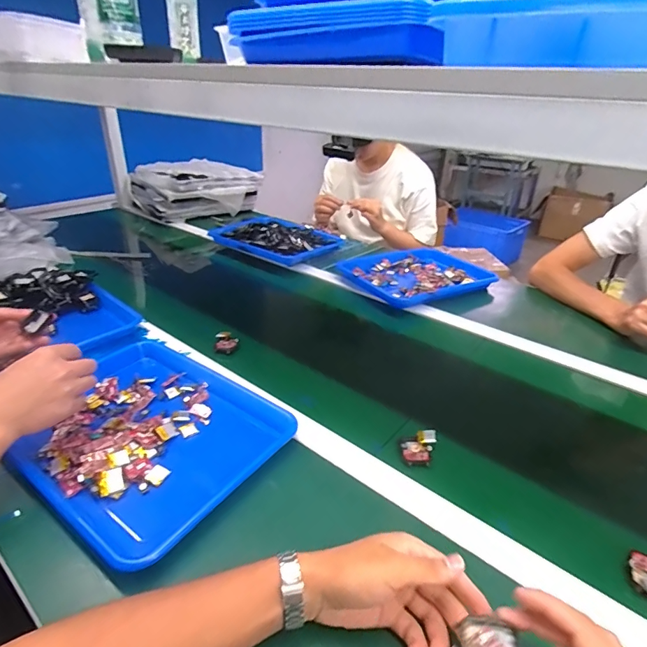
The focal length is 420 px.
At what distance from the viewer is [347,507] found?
1.604ft

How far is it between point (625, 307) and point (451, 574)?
0.701m

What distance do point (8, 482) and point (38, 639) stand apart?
23.7 centimetres

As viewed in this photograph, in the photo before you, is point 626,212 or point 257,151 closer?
point 626,212

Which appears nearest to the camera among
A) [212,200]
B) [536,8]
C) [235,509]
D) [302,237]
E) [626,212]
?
[536,8]

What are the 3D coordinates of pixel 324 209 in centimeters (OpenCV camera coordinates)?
(0.3, -33.7, 124.0)

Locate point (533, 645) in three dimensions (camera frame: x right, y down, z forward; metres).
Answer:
(0.157, 0.241, 0.315)

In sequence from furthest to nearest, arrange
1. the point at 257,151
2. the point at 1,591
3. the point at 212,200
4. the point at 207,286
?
the point at 257,151 > the point at 207,286 > the point at 212,200 > the point at 1,591

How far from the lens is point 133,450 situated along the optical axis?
0.493 meters

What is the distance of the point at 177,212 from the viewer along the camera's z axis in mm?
1286

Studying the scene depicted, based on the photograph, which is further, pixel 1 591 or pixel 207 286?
pixel 207 286

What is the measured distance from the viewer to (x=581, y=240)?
3.034 feet

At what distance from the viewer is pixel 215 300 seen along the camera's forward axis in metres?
1.553

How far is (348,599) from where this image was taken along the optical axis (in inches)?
12.64

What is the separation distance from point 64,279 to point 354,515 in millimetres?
688

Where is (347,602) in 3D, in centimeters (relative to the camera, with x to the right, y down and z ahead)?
(1.8, 21.3, 32.2)

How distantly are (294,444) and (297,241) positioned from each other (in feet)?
2.199

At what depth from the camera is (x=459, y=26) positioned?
0.321 metres

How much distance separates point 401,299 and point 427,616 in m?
0.600

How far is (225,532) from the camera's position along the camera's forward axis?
419mm

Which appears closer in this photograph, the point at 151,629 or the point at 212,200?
the point at 151,629

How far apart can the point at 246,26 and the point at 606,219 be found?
831mm

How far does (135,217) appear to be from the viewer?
1.337 metres
